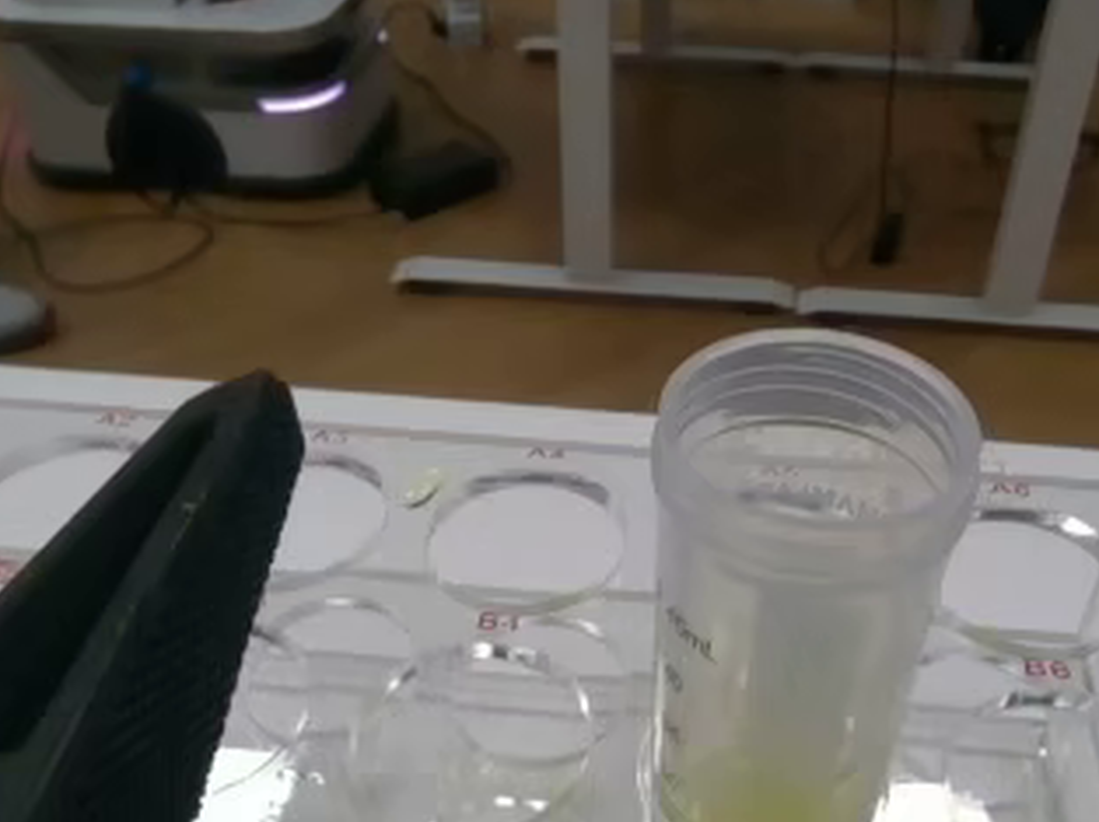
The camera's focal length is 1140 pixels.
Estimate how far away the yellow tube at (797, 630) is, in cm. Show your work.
Real size ≈ 2.5 cm
Endpoints: (663, 613), (923, 646)
Size in pixels = √((923 − 663)² + (646 − 613)²) = 262 px
Depth = focal length × real size ÷ size in pixels = 1140 × 2.5 ÷ 262 = 10.9 cm
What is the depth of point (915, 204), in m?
1.924
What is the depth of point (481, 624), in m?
0.168
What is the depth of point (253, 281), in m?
1.706
